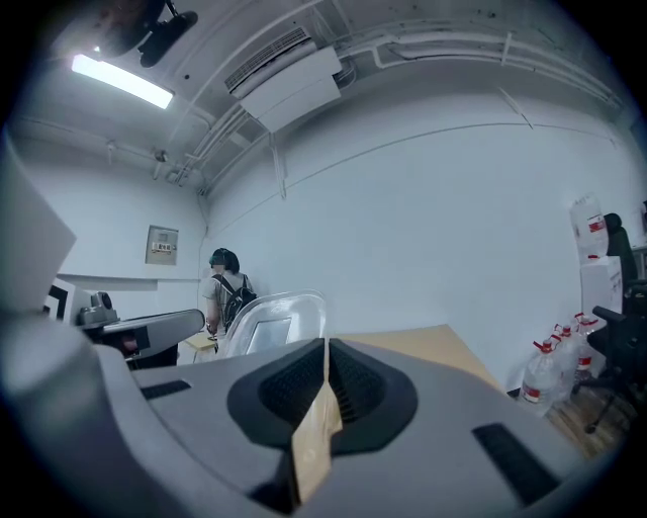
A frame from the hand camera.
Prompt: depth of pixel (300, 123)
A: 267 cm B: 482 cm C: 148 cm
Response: C

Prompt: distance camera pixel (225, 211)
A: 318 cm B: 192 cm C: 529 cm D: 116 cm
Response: B

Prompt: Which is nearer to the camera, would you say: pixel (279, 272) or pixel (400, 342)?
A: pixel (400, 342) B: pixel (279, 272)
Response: A

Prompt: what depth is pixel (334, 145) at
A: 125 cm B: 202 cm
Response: A

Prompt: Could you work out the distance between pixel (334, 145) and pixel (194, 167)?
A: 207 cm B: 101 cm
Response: A

